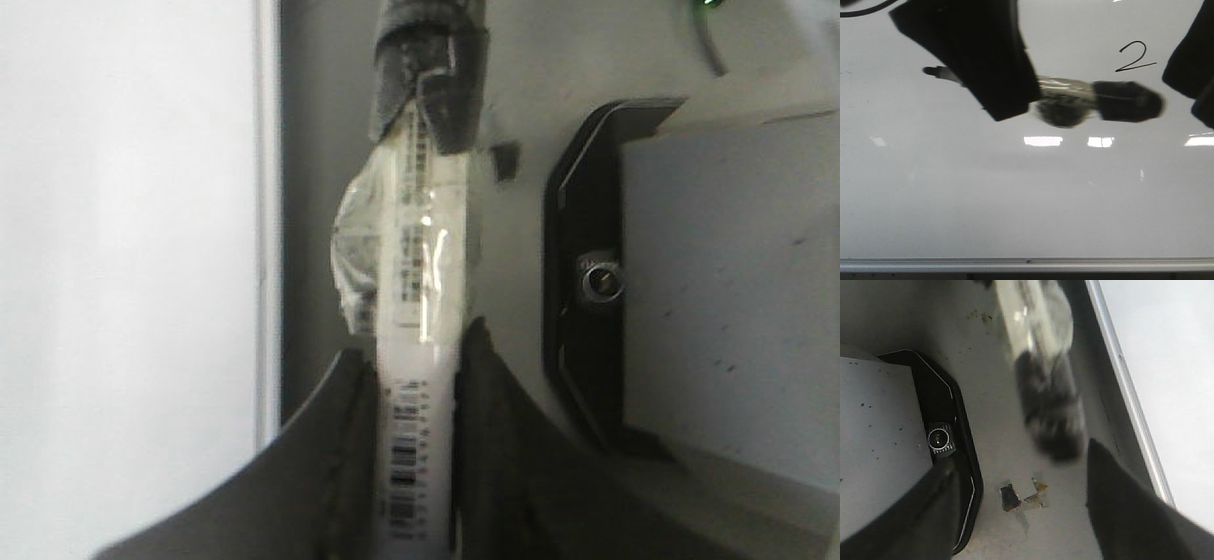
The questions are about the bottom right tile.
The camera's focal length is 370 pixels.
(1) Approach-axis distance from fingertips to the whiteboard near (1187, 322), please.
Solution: 236 millimeters
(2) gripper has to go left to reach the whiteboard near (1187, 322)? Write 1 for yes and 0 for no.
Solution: 0
